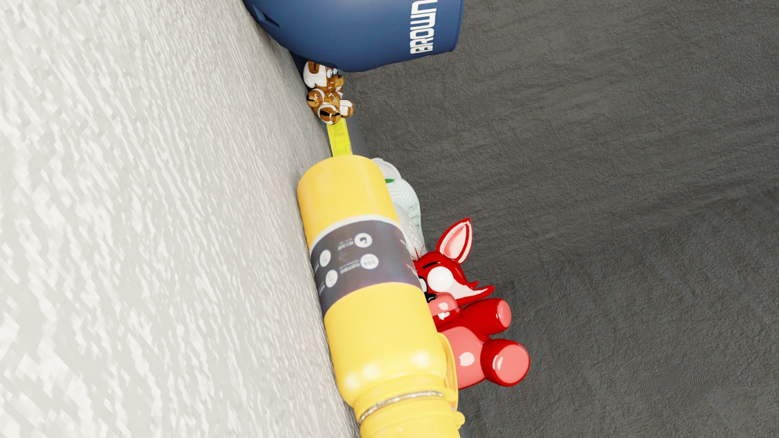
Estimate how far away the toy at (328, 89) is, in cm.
83.4
